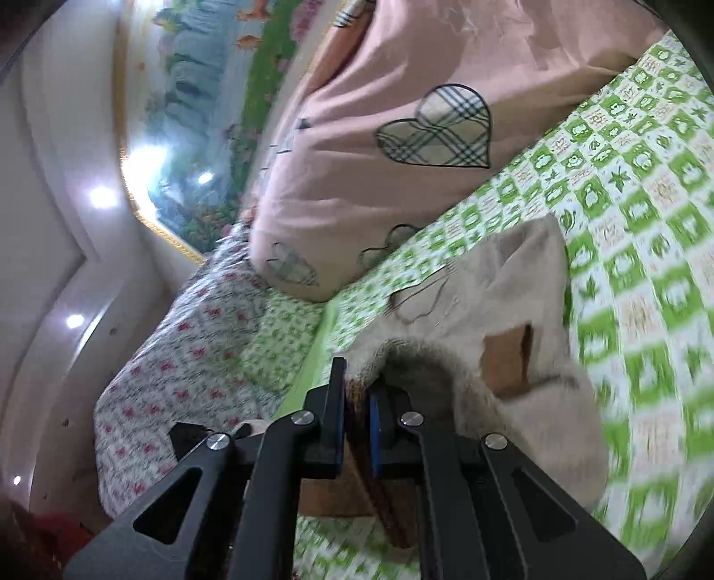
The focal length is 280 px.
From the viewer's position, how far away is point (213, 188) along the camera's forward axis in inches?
40.09

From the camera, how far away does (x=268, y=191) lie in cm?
67.1

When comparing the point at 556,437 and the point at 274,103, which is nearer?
the point at 556,437

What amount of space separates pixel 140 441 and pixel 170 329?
1.254ft

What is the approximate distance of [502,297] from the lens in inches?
11.27

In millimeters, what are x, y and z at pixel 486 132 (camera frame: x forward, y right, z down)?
(344, 207, -259)

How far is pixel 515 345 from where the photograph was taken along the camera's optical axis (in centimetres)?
20.5

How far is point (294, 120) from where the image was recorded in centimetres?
52.8

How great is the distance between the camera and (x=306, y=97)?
0.502m

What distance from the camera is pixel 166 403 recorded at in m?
0.636

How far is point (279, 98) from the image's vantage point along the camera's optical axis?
24.47 inches

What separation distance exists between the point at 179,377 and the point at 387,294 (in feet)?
2.178

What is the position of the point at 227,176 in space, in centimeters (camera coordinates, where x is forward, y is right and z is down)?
(93.5, -51.3, -47.7)

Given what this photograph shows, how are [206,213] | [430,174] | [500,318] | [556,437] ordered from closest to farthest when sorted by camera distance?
[556,437], [500,318], [430,174], [206,213]

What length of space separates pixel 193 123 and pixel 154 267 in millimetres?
1798

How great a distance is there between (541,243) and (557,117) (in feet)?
0.793

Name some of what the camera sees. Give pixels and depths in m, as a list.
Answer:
- floral cover (179, 357): 0.706 m
- garment (504, 286): 0.287 m

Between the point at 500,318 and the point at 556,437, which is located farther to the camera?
the point at 500,318
